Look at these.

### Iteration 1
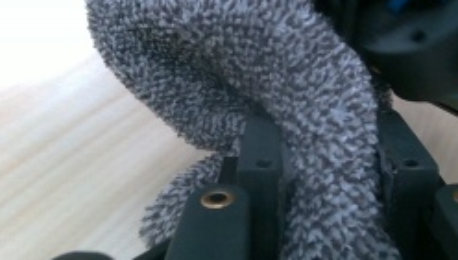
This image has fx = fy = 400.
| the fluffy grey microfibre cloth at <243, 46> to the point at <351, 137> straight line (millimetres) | 34 |

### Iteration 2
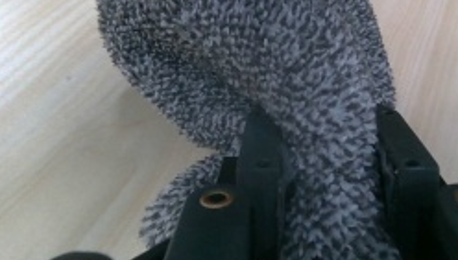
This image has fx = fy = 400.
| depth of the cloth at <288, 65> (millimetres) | 91 |
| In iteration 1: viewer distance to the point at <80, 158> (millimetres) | 214 |
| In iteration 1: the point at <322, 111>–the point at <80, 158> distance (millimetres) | 159 |
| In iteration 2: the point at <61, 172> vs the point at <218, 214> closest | point at <218, 214> |
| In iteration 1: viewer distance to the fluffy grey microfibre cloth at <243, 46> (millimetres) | 96 |
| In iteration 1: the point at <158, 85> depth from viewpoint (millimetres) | 127 |
